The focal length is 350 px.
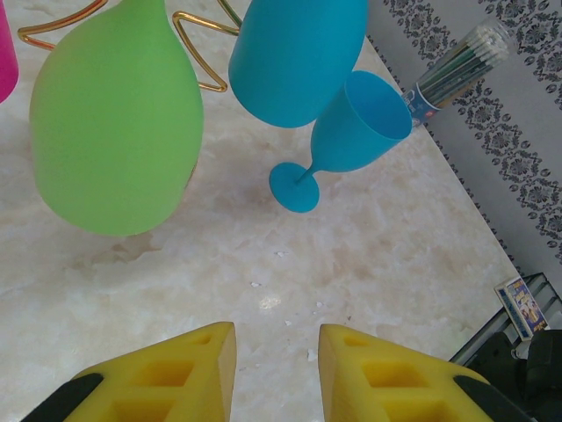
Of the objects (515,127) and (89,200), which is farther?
(515,127)

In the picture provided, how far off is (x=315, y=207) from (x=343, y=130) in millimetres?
156

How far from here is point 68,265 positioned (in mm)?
303

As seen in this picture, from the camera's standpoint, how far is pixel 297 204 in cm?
44.8

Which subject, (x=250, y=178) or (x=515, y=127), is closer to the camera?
(x=250, y=178)

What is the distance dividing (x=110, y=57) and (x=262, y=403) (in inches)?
12.48

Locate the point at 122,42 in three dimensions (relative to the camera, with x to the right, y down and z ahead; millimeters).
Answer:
(-52, -59, 117)

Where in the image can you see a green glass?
[114,123]

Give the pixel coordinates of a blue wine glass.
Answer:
[293, 53]

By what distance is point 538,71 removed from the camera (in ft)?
1.884

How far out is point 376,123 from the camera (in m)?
0.373

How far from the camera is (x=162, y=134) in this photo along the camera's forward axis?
142mm

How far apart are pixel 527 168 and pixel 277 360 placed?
57.8cm

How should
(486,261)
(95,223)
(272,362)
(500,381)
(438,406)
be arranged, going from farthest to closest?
(486,261)
(500,381)
(272,362)
(95,223)
(438,406)

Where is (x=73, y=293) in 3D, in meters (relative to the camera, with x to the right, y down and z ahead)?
(-0.175, 0.068, 0.296)

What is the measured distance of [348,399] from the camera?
6.0 cm

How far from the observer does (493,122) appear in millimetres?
645

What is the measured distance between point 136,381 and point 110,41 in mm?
109

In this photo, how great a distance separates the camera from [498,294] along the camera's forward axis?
556mm
